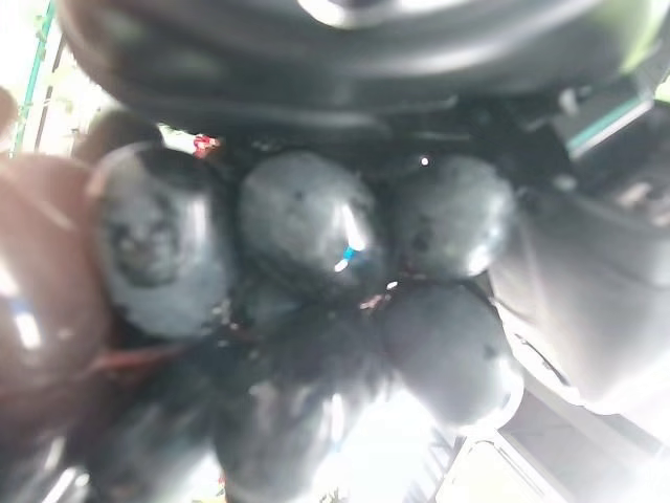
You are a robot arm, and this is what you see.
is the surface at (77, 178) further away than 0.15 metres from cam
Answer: no
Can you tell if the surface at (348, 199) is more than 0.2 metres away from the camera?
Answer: no
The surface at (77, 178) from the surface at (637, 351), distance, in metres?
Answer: 0.133 metres
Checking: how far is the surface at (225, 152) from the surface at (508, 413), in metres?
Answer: 0.096 metres
